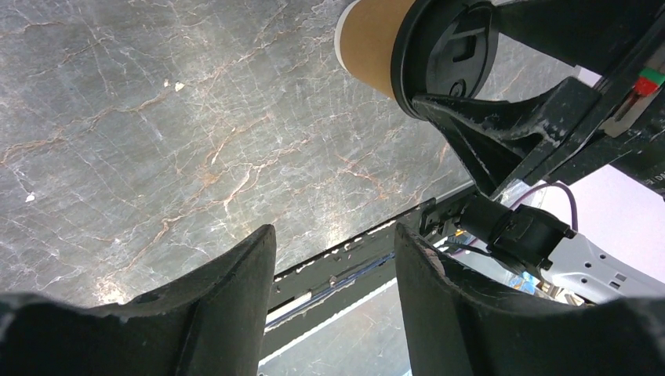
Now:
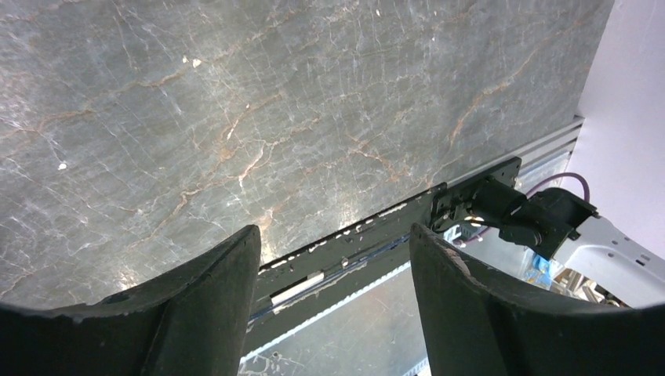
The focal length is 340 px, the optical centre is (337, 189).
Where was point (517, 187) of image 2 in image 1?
[503, 200]
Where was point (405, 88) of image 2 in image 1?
[396, 107]
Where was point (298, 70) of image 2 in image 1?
[287, 92]
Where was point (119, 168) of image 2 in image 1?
[94, 198]
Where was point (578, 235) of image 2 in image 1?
moved
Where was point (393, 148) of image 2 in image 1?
[383, 166]
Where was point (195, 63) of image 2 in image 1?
[178, 86]
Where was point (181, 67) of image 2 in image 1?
[162, 91]
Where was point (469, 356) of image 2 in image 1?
on the gripper
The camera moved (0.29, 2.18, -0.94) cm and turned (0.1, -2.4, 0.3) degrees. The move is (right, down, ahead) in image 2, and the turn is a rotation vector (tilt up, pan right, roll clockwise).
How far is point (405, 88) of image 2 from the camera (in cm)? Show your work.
Match in image 1: (396, 107)
Lens distortion: small
Without the rotation = (396, 107) rotated by (-0.1, 2.4, -0.3) degrees = (410, 107)
Disparity in y = 107 − 88 = 19 px
Pixels from centre = 107 − 189 = -82 px
Depth = (focal length × move down − pixels from centre × move ahead) ÷ disparity = (340 × 2.18 − (-82) × (-0.94)) ÷ 19 = (741.2 − 77.08) ÷ 19 = 664.12 ÷ 19 = 35.0 cm
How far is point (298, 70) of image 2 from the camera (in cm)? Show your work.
Match in image 1: (287, 92)
Lens distortion: small
Without the rotation = (287, 92) rotated by (-0.1, 2.4, -0.3) degrees = (301, 93)
Disparity in y = 93 − 70 = 23 px
Pixels from centre = 93 − 189 = -96 px
Depth = (focal length × move down − pixels from centre × move ahead) ÷ disparity = (340 × 2.18 − (-96) × (-0.94)) ÷ 23 = (741.2 − 90.24) ÷ 23 = 650.96 ÷ 23 = 28.3 cm
